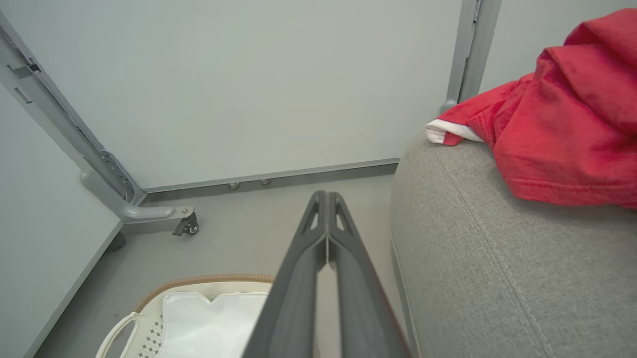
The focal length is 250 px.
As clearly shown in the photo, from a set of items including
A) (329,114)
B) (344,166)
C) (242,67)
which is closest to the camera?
(242,67)

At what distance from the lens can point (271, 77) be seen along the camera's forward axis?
22.17 inches

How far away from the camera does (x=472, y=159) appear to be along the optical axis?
27.4 centimetres

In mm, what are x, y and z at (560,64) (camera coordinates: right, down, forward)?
(196, -92, 189)

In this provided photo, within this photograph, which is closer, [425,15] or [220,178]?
[425,15]

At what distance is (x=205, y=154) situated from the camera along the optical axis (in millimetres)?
702

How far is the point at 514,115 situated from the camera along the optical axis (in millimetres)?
223

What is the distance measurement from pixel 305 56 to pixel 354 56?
4.18 inches

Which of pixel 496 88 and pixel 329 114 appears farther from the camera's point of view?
pixel 329 114

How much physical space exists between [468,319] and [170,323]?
0.476 m

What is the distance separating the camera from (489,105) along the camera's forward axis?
0.271 m

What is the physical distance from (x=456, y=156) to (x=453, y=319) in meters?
0.176

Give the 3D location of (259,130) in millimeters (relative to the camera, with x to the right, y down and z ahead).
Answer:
(-157, -128, 653)

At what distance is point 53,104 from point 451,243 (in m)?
0.889

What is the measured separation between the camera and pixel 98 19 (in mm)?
476

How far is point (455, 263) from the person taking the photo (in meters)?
0.230

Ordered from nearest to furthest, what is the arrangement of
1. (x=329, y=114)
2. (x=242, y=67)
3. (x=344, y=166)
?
(x=242, y=67) → (x=329, y=114) → (x=344, y=166)

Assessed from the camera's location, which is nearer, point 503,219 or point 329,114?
point 503,219

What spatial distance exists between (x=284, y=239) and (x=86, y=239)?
48.6cm

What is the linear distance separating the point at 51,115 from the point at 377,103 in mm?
793

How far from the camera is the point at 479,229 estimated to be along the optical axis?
223 mm

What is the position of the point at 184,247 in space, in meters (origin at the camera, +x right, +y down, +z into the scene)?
(-0.375, 0.195, 0.680)

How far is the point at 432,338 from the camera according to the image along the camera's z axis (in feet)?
0.866
